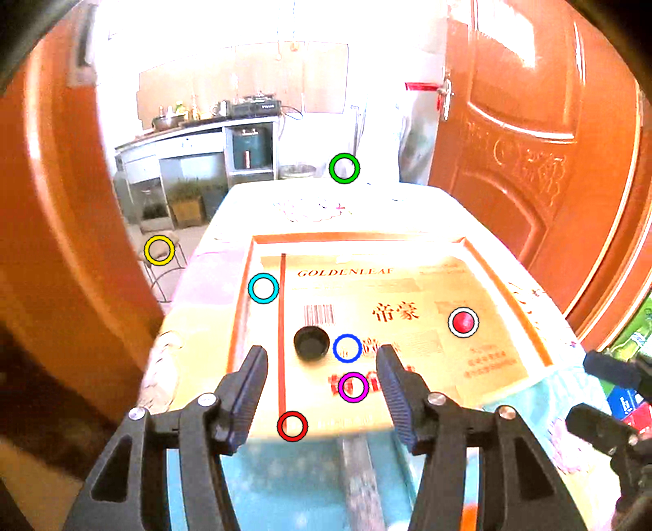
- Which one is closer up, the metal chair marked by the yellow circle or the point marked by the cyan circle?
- The point marked by the cyan circle sits closer.
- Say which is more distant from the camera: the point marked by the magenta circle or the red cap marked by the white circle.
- It's the red cap marked by the white circle.
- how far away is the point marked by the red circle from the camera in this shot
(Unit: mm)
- Maybe 162 mm.
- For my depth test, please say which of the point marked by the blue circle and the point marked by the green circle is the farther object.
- The point marked by the green circle is the more distant one.
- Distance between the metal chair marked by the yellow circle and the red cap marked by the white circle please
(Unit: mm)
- Straight line: 1195 mm.
